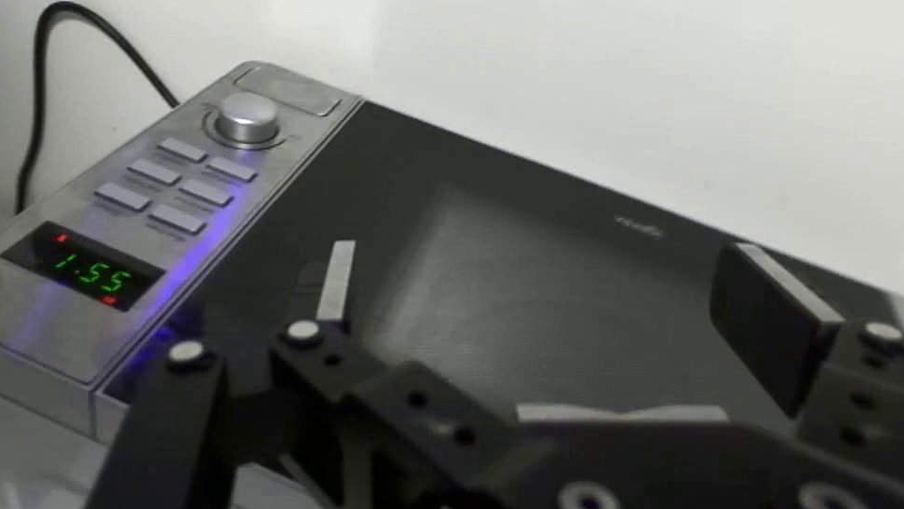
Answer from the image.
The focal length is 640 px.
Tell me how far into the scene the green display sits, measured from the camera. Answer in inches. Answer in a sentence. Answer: It's about 9.8 inches away.
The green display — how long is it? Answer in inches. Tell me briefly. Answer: Looks like 2.1 inches.
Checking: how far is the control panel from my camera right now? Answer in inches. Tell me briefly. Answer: Somewhere near 11.7 inches.
